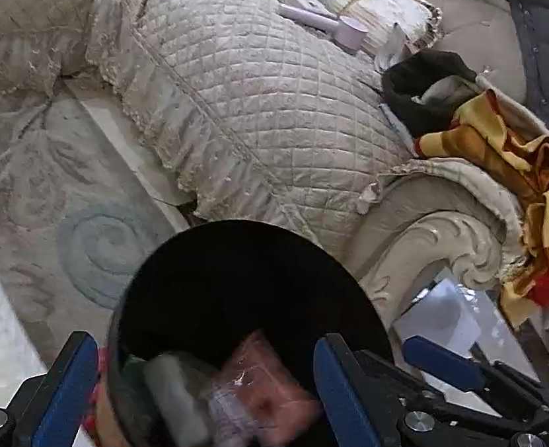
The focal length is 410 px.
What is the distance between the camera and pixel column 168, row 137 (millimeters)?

854 mm

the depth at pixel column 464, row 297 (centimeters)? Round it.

94 cm

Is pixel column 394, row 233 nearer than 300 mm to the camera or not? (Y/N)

N

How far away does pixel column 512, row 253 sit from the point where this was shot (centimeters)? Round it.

49 cm

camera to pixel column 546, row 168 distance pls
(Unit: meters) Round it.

0.51 m

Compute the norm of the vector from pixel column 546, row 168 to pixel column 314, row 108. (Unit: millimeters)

391 mm

